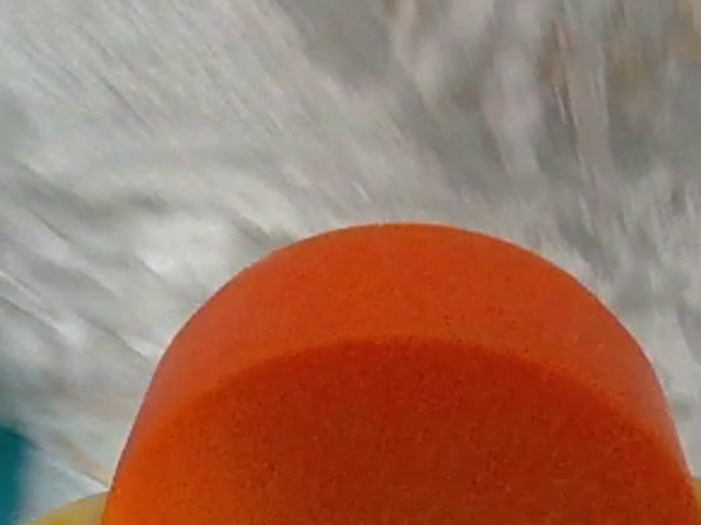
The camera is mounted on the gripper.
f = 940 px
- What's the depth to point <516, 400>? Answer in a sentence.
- Along the camera's viewing axis, point <516, 400> is 6.9 centimetres out.
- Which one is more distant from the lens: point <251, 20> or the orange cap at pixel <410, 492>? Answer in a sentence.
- Out of point <251, 20> and the orange cap at pixel <410, 492>, the one further from the camera is point <251, 20>.
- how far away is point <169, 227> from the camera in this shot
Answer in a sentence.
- The distance from the camera to point <169, 227> is 21.3 centimetres.
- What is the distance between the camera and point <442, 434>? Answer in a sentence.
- From the lens, point <442, 434> is about 7.1 centimetres away.
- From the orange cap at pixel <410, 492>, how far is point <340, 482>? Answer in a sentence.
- The estimated distance from point <340, 482> to the orange cap at pixel <410, 492> is 0.5 centimetres.
